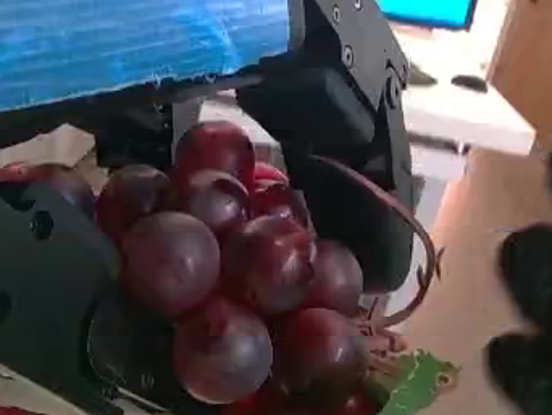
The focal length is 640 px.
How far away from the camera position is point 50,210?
0.088 metres

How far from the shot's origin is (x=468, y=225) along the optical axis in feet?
8.494

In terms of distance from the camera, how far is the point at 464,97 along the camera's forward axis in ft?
4.295

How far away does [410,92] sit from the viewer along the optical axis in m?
1.265

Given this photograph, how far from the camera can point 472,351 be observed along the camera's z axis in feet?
5.804

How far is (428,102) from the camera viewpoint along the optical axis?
3.973 ft

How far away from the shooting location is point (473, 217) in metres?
2.674

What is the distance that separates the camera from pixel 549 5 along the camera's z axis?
3.411 m
